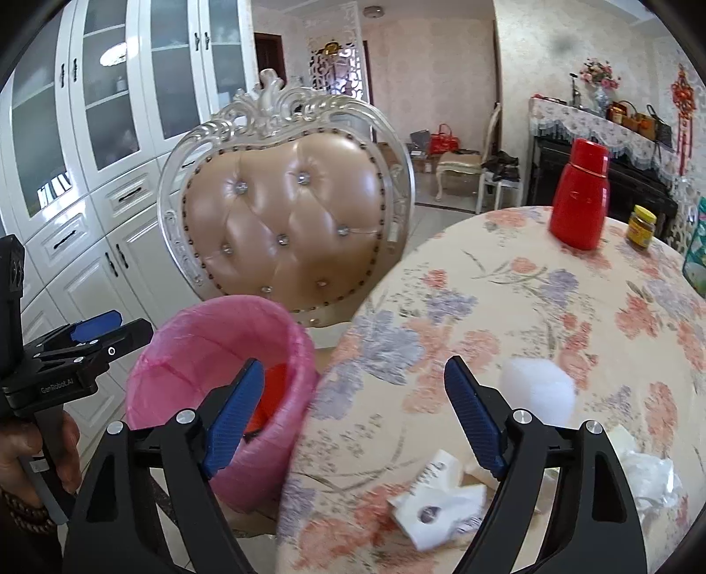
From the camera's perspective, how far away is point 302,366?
0.806 feet

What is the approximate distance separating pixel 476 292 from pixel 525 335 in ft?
0.329

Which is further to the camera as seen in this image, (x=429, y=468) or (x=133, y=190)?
(x=133, y=190)

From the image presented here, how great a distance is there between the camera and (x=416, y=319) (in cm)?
33.8

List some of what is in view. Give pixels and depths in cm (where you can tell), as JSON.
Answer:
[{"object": "torn white wrapper", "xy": [435, 499], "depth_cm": 13.6}, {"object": "yellow-lidded jar", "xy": [640, 228]}, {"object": "white foam net", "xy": [536, 391]}, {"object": "red thermos", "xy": [580, 194]}, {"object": "bin", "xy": [212, 367], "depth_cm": 38.0}, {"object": "floral tablecloth", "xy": [508, 309], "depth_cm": 33.3}]

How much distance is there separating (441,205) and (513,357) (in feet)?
8.626

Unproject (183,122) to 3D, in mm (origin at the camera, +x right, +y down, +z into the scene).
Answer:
(-865, -851, 971)

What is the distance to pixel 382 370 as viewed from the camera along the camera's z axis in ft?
0.930

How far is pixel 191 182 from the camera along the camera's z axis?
45.1cm

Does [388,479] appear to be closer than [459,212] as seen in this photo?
Yes

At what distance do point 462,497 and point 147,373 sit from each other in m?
0.368

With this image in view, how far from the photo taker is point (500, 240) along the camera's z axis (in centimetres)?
47.4

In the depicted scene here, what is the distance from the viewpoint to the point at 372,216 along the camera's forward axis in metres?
0.525

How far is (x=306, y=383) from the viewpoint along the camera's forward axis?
242 millimetres

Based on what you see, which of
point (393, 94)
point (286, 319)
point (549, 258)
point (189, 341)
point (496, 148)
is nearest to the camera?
point (286, 319)

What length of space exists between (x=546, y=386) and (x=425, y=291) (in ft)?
0.776

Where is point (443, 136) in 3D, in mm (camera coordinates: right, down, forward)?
(1219, -2130, 3161)

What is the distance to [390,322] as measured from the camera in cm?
33.9
